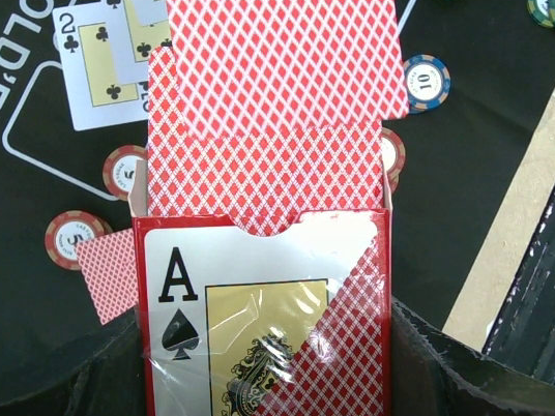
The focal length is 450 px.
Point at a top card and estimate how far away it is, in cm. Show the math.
Position in the image: (287, 42)
Edge pixels: (177, 61), (397, 32)
Size in pixels = √((397 - 177)² + (61 - 32)²) = 222 px
True size ≈ 5.9 cm
Depth = focal length × true size / size in pixels = 450 × 5.9 / 222 = 12.0 cm
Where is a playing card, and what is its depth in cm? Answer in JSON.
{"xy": [107, 99], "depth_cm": 31.4}
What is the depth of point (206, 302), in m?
0.109
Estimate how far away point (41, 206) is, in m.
0.311
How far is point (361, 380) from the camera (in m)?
0.085
